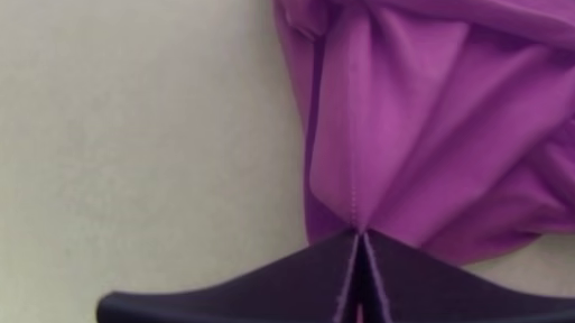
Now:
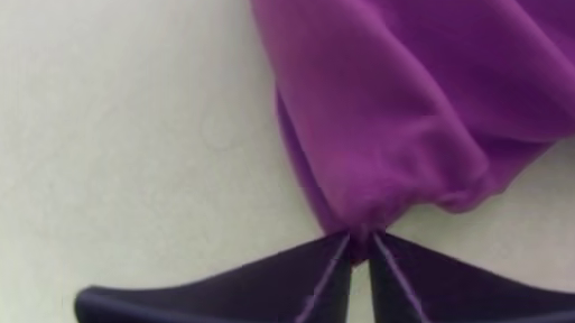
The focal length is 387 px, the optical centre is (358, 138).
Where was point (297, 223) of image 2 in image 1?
[290, 221]
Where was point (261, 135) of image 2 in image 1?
[270, 162]
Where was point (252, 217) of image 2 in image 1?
[261, 214]
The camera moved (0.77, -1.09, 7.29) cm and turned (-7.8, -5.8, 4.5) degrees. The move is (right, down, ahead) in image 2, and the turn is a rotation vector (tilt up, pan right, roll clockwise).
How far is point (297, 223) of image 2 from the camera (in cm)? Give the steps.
In image 1: (290, 221)
Lens distortion: small
With the camera's turn undone = (290, 221) rotated by (7.8, 5.8, -4.5) degrees = (335, 170)
Shift in y = 170 − 223 = -53 px
Pixels from centre = 170 − 138 = 32 px
Depth = (focal length × move down − pixels from centre × move ahead) / shift = (387 × (-1.09) − 32 × 7.29) / (-53) = (-421.83 − 233.28) / (-53) = -655.11 / (-53) = 12.4 cm
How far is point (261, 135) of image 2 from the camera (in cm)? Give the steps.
In image 1: (270, 162)
Lens distortion: small
With the camera's turn undone = (270, 162) rotated by (7.8, 5.8, -4.5) degrees = (310, 114)
Shift in x = 310 − 261 = 49 px
Pixels from centre = 310 − 358 = -48 px
Depth = (focal length × move right − pixels from centre × move ahead) / shift = (387 × 0.77 − (-48) × 7.29) / 49 = (297.99 − (-349.92)) / 49 = 647.91 / 49 = 13.2 cm
